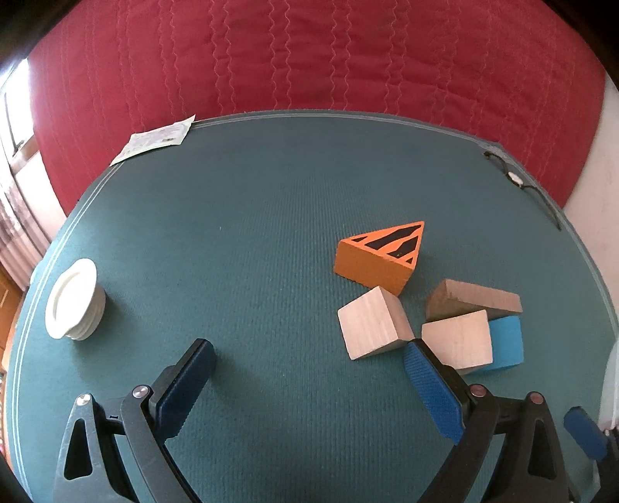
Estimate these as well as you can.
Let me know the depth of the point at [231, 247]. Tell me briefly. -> In camera coordinates, the point at [231, 247] has a depth of 15.7 cm.
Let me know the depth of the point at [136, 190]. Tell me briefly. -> In camera coordinates, the point at [136, 190] has a depth of 20.7 cm.
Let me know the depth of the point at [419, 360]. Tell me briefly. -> In camera coordinates, the point at [419, 360] has a depth of 9.4 cm.
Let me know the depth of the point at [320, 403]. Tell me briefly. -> In camera coordinates, the point at [320, 403] has a depth of 10.2 cm.
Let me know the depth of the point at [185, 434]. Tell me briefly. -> In camera coordinates, the point at [185, 434] has a depth of 8.7 cm.
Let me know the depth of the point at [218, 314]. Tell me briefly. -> In camera coordinates, the point at [218, 314] has a depth of 12.8 cm.
